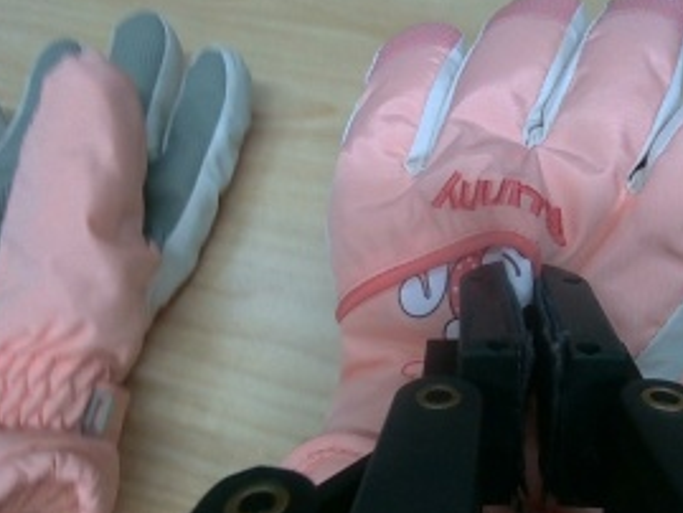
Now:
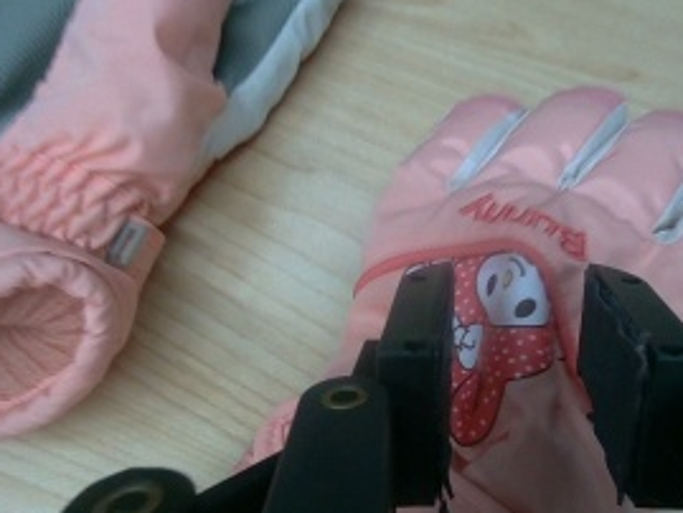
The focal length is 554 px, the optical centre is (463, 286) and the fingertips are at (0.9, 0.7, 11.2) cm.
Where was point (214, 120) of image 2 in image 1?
[153, 278]
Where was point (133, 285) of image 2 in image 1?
[112, 449]
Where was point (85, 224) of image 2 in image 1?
[56, 406]
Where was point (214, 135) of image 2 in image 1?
[155, 290]
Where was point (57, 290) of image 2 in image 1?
[49, 480]
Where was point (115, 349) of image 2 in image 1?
[108, 512]
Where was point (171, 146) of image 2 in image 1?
[121, 317]
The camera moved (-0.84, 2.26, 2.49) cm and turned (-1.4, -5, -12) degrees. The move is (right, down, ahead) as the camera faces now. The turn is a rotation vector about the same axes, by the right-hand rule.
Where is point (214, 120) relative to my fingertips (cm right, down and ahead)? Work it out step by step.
Match in image 1: (153, 278)
Lens distortion: small
Corrected for the turn = (153, 278) rotated by (1.4, 5, 12) degrees = (222, 208)
Shift in y = 208 - 120 = 88 px
Pixels from centre = 208 - 286 = -78 px
Depth = (focal length × move down - pixels from centre × move ahead) / shift = (554 × 2.26 - (-78) × 2.49) / 88 = (1252.04 - (-194.22)) / 88 = 1446.26 / 88 = 16.4 cm
Right of the camera = (x - centre x) × depth / focal length = (214 - 463) × 16.4 / 554 = -7.4 cm
Down from the camera = (y - centre y) × depth / focal length = (120 - 286) × 16.4 / 554 = -4.9 cm
From the fingertips = (right, down, depth) - fingertips = (-7.4, -4.9, 16.4) - (0.9, 0.7, 11.2) = (-8.3, -5.6, 5.2) cm
Is that point where the fingertips would close? no
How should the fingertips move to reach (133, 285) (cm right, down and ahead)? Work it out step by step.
Match in image 1: (112, 449)
Lens distortion: small
Corrected for the turn = (112, 449) rotated by (1.4, 5, 12) degrees = (155, 359)
Shift in y = 359 - 285 = 74 px
Pixels from centre = 359 - 286 = 73 px
Depth = (focal length × move down - pixels from centre × move ahead) / shift = (554 × 2.26 - 73 × 2.49) / 74 = (1252.04 - 181.77) / 74 = 1070.27 / 74 = 14.5 cm
Right of the camera = (x - centre x) × depth / focal length = (133 - 463) × 14.5 / 554 = -8.6 cm
Down from the camera = (y - centre y) × depth / focal length = (285 - 286) × 14.5 / 554 = 0.0 cm
From the fingertips = (right, down, depth) - fingertips = (-8.6, 0.0, 14.5) - (0.9, 0.7, 11.2) = (-9.5, -0.7, 3.3) cm
Is that point where the fingertips would close? no
